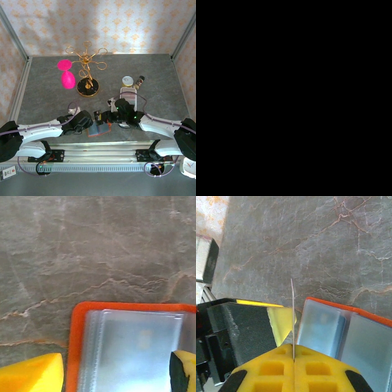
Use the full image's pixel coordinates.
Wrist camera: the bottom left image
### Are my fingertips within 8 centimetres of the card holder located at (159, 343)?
yes

